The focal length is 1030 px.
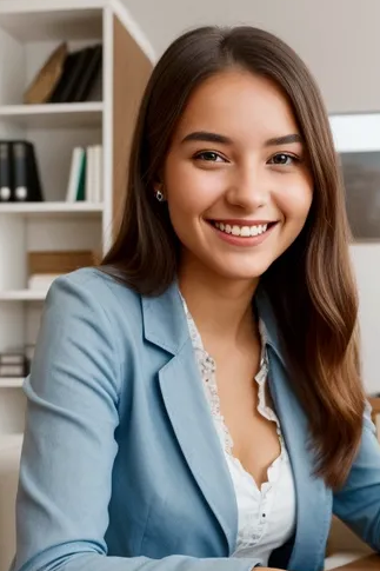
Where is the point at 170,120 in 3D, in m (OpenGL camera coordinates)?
(-0.03, 0.21, -1.31)

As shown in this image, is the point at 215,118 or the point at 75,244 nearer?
the point at 215,118

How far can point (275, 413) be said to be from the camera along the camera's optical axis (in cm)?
141

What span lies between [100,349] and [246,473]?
0.93 ft

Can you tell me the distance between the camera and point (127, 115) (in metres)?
3.78

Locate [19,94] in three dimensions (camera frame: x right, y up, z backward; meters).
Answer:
(-0.65, 0.73, -3.97)

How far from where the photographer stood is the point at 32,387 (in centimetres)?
116

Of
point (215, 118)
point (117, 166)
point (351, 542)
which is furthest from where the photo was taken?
point (117, 166)

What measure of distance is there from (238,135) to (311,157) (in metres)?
0.10

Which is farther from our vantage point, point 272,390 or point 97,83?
point 97,83

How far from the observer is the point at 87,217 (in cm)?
391

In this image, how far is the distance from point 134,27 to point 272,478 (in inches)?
110

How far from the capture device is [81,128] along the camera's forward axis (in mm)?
3962

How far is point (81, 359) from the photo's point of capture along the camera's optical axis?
1163mm

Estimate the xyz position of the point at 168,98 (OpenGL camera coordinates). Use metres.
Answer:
(-0.03, 0.24, -1.33)

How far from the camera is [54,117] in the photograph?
3.75 metres

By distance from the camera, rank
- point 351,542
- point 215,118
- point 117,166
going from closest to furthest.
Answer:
point 215,118 < point 351,542 < point 117,166

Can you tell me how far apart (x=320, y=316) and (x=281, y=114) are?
0.97 ft

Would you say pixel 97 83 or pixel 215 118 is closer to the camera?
pixel 215 118

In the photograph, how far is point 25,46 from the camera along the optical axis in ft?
13.2

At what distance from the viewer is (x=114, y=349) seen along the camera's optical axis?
1.21 metres

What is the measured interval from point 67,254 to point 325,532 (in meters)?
2.59

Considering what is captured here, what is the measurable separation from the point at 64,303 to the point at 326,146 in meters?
0.39
